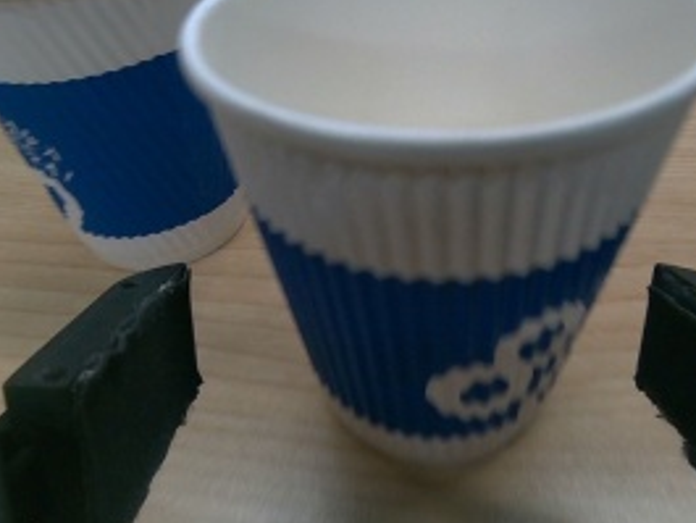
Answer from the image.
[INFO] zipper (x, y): not visible
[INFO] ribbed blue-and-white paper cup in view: true
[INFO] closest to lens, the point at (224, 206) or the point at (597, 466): the point at (597, 466)
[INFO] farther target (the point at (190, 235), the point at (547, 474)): the point at (190, 235)
